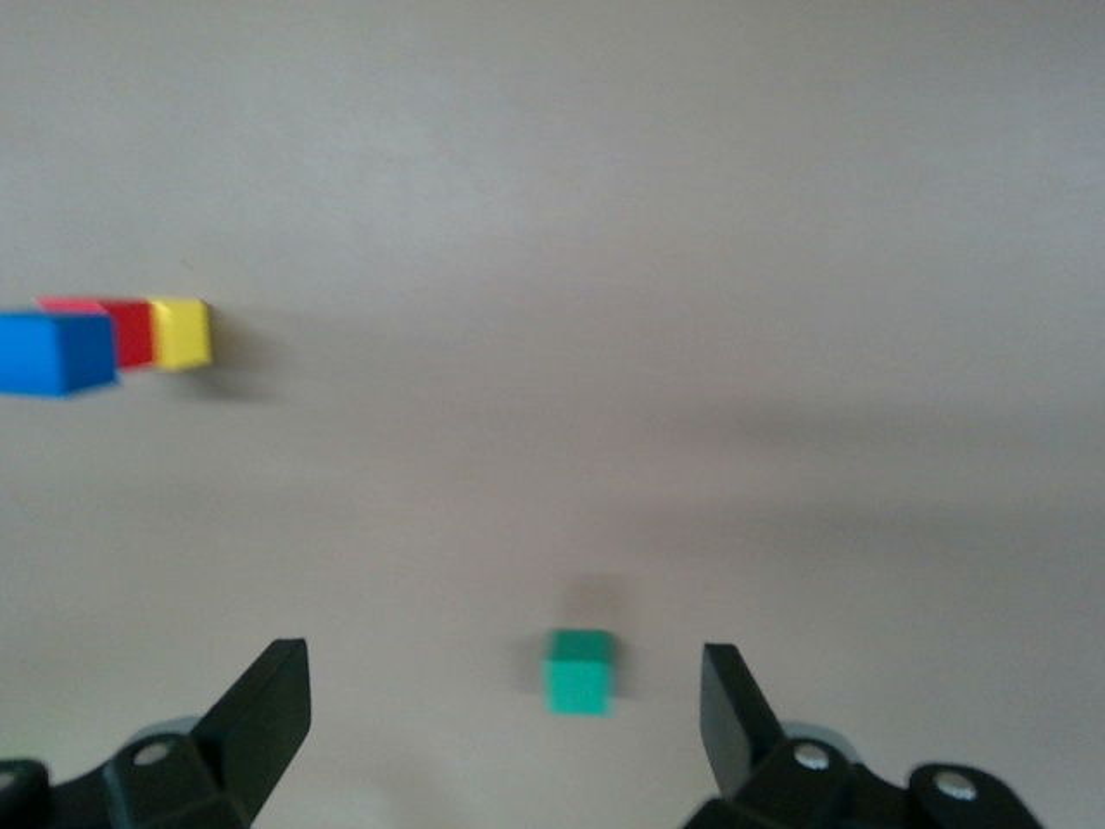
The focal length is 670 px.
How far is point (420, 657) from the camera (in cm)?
57.8
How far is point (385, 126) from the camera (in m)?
0.493
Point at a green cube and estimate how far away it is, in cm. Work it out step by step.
Location: (579, 672)
Endpoints: (580, 629), (580, 714)
Size in the image = 714 - 629 = 85 px
True size: about 6.3 cm
Distance = focal length * true size / size in the image = 670 * 6.3 / 85 = 49.7 cm
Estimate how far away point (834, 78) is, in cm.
45.2
